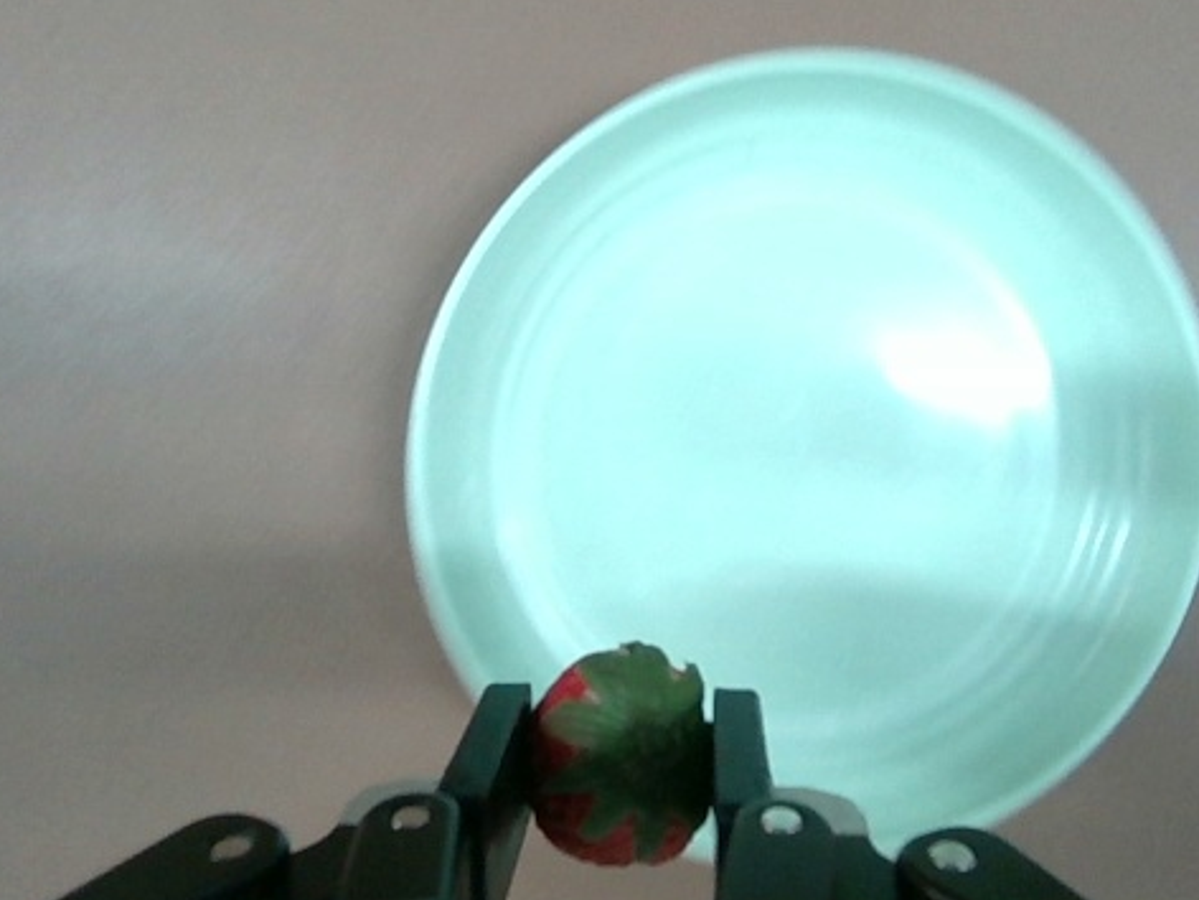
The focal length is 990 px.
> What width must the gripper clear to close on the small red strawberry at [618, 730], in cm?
2.6 cm
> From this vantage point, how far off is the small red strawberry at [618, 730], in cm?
14.0 cm
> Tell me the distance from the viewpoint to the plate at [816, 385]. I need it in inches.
10.2 in
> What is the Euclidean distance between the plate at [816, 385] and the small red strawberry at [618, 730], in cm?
13.6 cm
